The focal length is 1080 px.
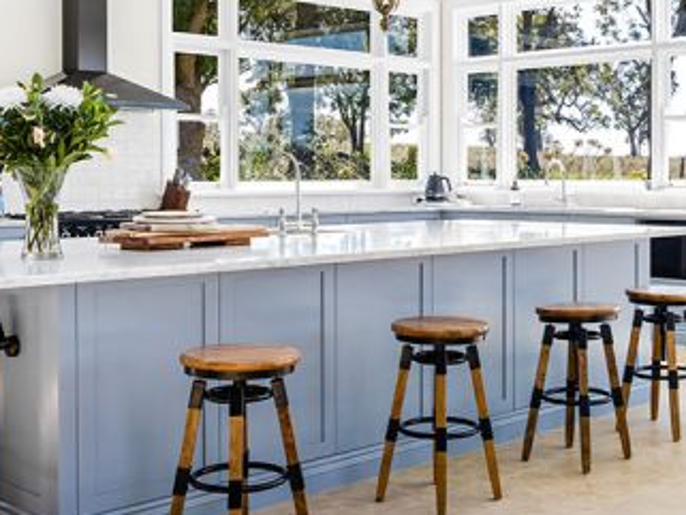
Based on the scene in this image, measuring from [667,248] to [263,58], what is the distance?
11.0ft

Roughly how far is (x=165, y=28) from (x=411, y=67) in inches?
101

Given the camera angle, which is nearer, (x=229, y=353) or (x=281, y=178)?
(x=229, y=353)

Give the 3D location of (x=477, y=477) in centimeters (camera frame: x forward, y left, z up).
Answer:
(427, -53, -86)

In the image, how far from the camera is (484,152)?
951 centimetres

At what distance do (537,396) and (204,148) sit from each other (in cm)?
428

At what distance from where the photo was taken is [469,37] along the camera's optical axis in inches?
377

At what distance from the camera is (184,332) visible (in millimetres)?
3730

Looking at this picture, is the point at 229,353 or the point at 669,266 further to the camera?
the point at 669,266

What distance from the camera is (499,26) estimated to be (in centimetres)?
925

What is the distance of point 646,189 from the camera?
26.9 ft

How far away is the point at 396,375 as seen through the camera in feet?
14.6

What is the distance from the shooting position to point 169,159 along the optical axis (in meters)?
7.70

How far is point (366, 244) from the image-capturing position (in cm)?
420

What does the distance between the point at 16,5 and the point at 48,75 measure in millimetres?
489

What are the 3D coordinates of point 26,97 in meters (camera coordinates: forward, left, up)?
(3.70, 1.06, 0.54)

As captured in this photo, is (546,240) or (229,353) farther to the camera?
(546,240)

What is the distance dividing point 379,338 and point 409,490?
599mm

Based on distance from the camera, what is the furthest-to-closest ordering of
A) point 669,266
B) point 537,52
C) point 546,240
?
point 537,52, point 669,266, point 546,240

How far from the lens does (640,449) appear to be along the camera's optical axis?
15.2 feet

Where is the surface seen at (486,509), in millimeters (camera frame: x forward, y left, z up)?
(3852, -507, -890)

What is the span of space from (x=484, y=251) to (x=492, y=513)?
1.19 metres

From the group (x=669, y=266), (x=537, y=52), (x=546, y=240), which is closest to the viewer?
(x=546, y=240)
